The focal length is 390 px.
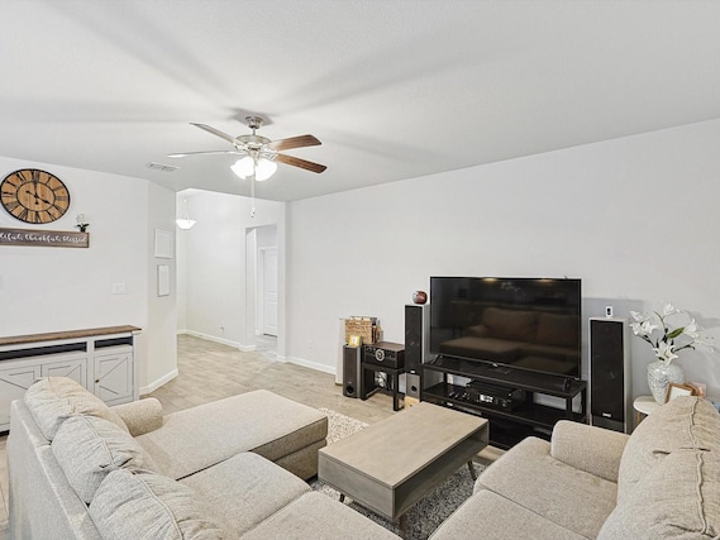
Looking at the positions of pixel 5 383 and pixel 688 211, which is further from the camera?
pixel 5 383

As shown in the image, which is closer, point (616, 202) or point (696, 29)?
point (696, 29)

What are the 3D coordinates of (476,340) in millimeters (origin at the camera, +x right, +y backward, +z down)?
(1095, -3655, 668)

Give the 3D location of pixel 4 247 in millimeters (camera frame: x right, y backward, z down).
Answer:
(-3412, -3709, -218)

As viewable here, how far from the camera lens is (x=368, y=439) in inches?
95.0

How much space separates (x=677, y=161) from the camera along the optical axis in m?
2.93

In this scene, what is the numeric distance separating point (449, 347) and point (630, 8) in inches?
115

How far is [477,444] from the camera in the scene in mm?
2713

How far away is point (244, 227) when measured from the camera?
7.06 metres

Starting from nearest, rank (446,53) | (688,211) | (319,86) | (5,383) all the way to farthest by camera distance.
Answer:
(446,53), (319,86), (688,211), (5,383)

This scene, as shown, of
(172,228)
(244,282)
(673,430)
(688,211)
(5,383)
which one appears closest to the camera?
(673,430)

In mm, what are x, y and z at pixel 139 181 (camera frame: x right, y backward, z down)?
(-2572, -4518, -1034)

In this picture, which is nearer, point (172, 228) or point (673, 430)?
point (673, 430)

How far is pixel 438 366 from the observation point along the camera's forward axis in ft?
12.3

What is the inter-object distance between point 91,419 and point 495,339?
3.03m

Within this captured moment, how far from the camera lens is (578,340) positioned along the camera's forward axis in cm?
307

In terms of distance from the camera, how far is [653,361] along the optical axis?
3.02 metres

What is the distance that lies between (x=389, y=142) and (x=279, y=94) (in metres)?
1.15

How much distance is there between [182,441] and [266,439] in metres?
0.48

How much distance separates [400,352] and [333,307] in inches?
59.4

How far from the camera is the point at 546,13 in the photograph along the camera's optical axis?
5.31ft

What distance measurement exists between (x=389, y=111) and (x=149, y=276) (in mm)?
3585

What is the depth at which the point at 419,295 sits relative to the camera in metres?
4.16
